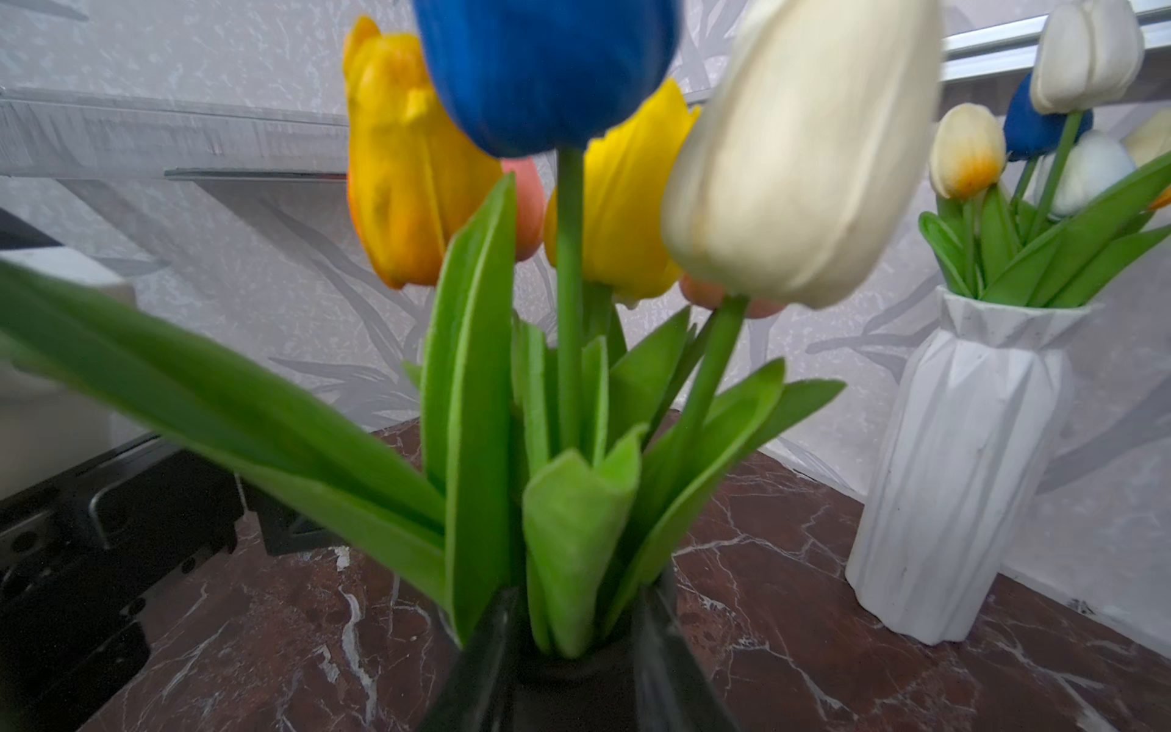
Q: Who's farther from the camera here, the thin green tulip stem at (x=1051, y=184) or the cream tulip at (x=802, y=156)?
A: the thin green tulip stem
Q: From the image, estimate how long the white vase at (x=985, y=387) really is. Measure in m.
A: 0.235 meters
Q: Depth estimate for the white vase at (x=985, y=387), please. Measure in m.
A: 0.245 meters
